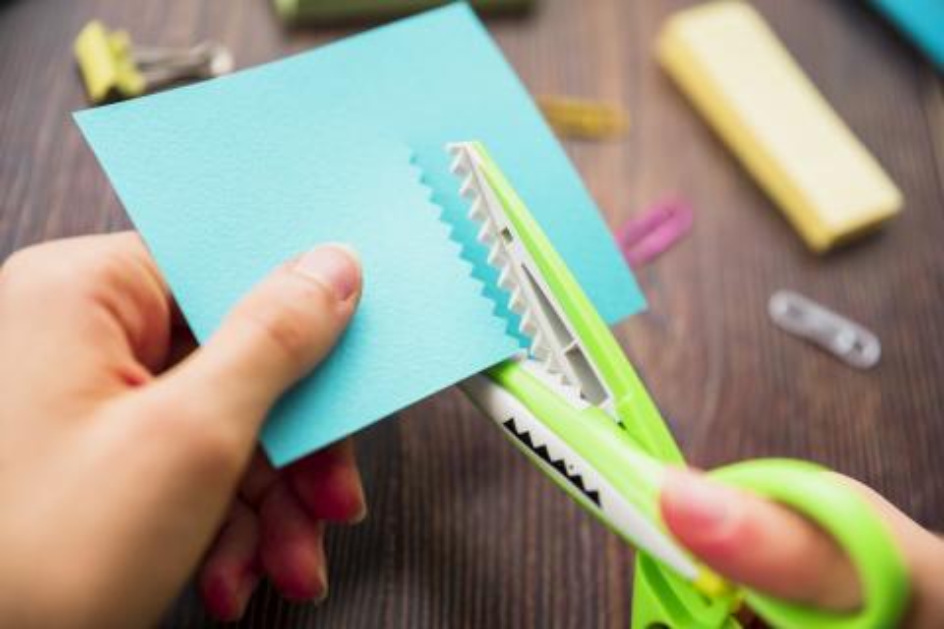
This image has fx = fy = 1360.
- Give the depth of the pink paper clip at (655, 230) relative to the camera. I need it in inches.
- I'd estimate 12.6 inches.
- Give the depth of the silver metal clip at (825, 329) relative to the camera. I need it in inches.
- I'd estimate 12.2 inches.
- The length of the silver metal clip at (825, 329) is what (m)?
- around 0.028 meters
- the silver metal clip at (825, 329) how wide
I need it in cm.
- Looks like 0.8 centimeters.
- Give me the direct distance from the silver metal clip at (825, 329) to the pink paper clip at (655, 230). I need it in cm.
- I get 4.5 centimeters.
